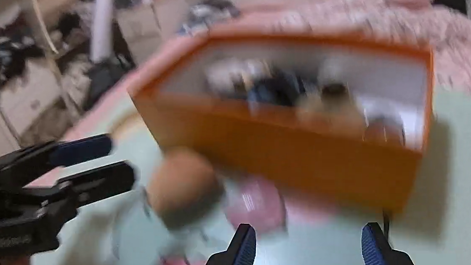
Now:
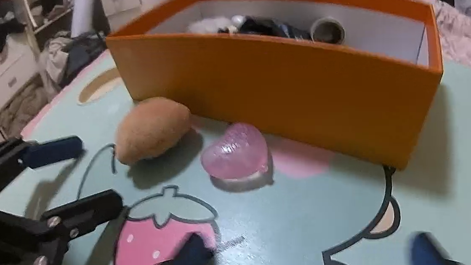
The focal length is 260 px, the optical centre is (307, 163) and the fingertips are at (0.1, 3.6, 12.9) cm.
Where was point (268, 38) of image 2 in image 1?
[278, 119]
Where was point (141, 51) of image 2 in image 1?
[164, 110]
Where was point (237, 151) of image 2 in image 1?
[255, 207]
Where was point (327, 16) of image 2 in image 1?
[332, 70]
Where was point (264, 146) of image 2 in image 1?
[278, 201]
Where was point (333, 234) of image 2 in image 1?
out of view
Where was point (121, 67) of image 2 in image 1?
[146, 120]
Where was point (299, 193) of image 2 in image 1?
[308, 239]
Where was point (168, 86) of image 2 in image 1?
[191, 139]
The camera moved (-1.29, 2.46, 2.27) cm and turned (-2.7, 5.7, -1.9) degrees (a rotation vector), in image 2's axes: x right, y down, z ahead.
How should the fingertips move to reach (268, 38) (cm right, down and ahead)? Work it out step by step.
In image 1: (278, 119)
Lens distortion: too large to triangulate
Estimated depth ≈ 11.3 cm
Right of the camera ≈ -1.9 cm
Down from the camera ≈ -5.9 cm
Offset = (right, down, depth) - fingertips = (-1.9, -5.9, 11.3) - (0.1, 3.6, 12.9) = (-2.0, -9.5, -1.6) cm
Between the fingers? no
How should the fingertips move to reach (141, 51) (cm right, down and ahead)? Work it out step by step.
In image 1: (164, 110)
Lens distortion: too large to triangulate
Estimated depth ≈ 14.6 cm
Right of the camera ≈ -12.0 cm
Down from the camera ≈ -8.1 cm
Offset = (right, down, depth) - fingertips = (-12.0, -8.1, 14.6) - (0.1, 3.6, 12.9) = (-12.1, -11.7, 1.7) cm
Between the fingers? no
